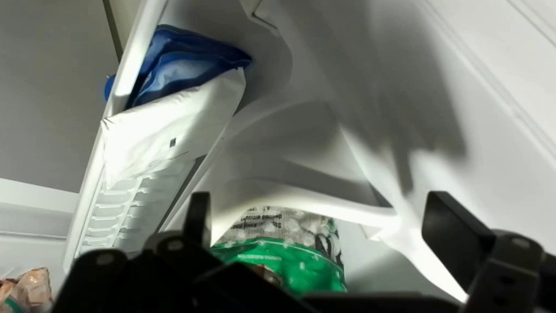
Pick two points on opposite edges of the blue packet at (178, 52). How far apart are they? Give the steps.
Physical size ≈ 5.6 cm
Edges: (169, 25), (190, 87)
Size in pixels = √((190 − 169)² + (87 − 25)²) = 65 px
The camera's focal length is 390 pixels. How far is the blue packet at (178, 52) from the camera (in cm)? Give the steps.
Distance = focal length × physical size / size in pixels = 390 × 5.6 / 65 = 33.6 cm
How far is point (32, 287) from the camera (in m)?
0.797
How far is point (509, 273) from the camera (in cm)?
9.5
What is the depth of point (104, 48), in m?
1.079
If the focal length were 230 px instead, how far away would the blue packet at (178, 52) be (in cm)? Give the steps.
Distance = focal length × physical size / size in pixels = 230 × 5.6 / 65 = 19.8 cm
